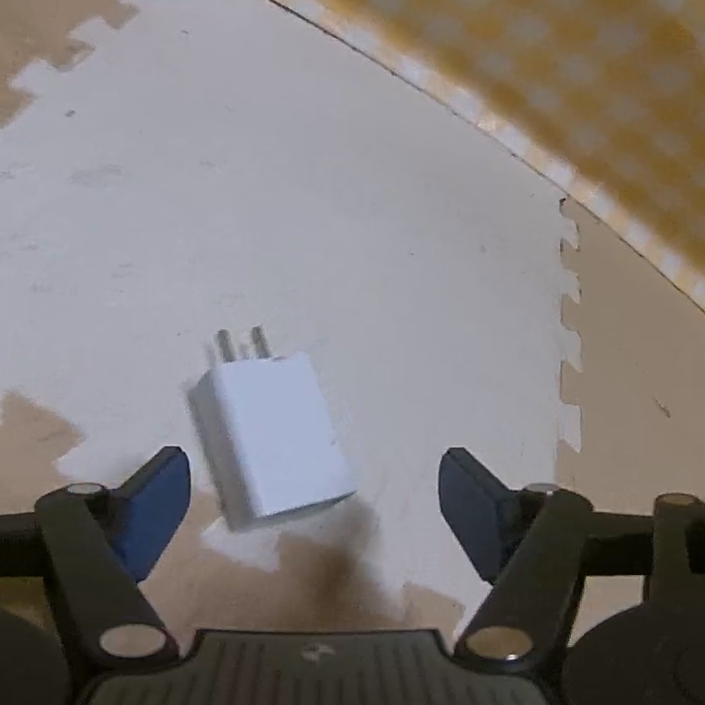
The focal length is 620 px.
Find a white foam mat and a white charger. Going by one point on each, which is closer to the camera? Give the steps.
White foam mat: at (235, 175), depth ≈ 25.6 cm
White charger: at (272, 437), depth ≈ 17.6 cm
Comparison: 17.6 < 25.6
Closer to the camera: white charger
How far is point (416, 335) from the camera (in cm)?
25.6
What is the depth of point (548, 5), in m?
0.294
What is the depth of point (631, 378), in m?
0.318
